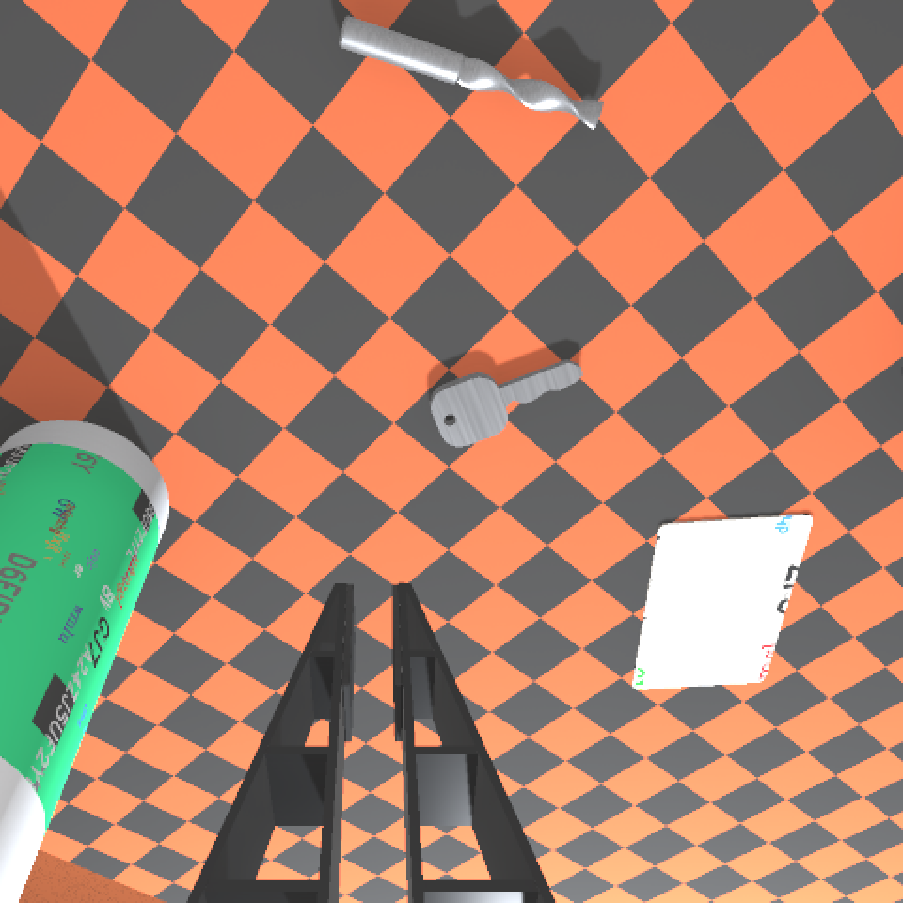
Relative to the end effector, the key falls on the right.
The left/right gap between the gripper fingers and the drill bit measures 20 millimeters right.
In the wrist camera image, the vertical offset of the drill bit from the gripper's pointing line is 108 millimeters up.
Looking down the gripper's axis, the fingertips are behind the key by 77 millimeters.
The sideways and vertical offset from the gripper's axis to the spot at pixel (834, 870) is 240 millimeters right and 258 millimeters down.
Depth-wise, along the approach, the card lies in front of the fingers by 82 millimeters.
Lining my fingers up with the card takes a sideways move of 131 millimeters right.
The up/down move of the end effector in its own frame that lines it up with the key is 17 millimeters up.
